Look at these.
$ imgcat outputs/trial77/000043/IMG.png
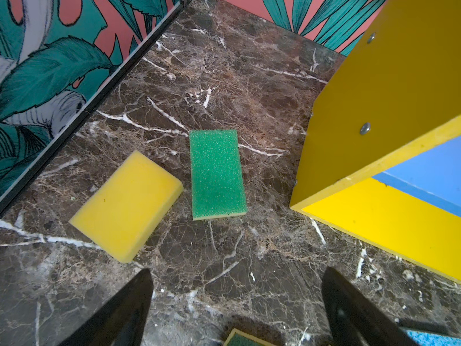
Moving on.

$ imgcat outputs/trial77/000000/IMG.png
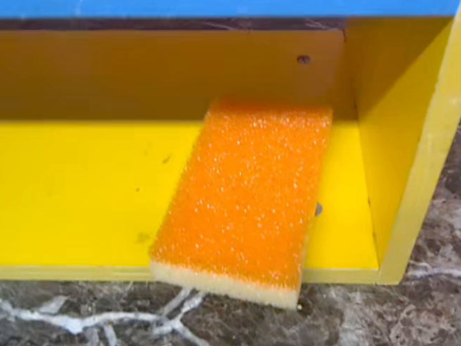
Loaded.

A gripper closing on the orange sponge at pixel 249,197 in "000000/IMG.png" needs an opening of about 2.7 inches.
